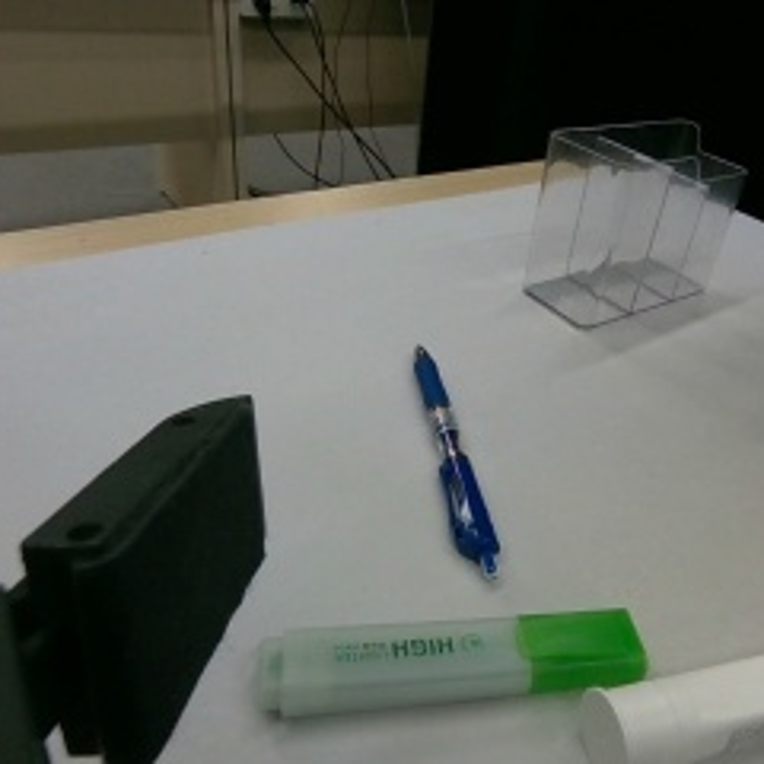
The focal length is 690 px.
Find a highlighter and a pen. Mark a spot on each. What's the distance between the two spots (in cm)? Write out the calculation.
Highlighter: at (456, 660), depth ≈ 20.9 cm
Pen: at (453, 466), depth ≈ 28.9 cm
Offset across the image ≈ 5.0 cm
Depth offset = 28.9 − 20.9 = 8.0 cm
Total distance = √(offset across the image² + depth offset²) = √(5.0² + 8.0²) = 9.4 cm
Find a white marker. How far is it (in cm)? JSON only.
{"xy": [727, 711], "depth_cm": 19.8}
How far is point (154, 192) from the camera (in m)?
2.188
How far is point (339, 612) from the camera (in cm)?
23.4
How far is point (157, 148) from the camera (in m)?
2.114
